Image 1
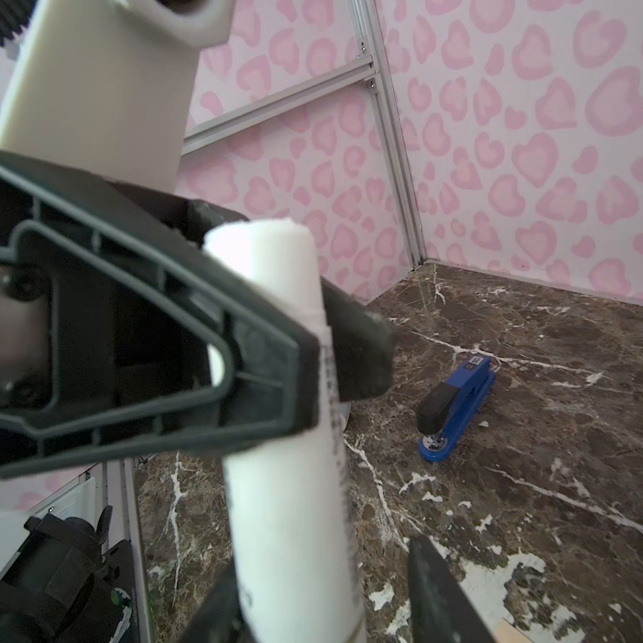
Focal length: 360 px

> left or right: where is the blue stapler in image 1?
right
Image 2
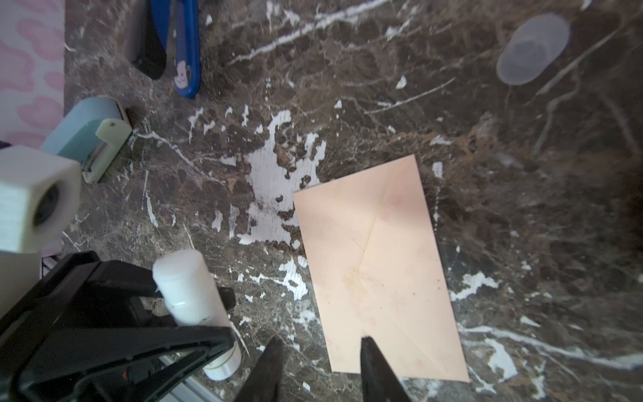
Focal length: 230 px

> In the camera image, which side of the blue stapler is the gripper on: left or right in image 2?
right
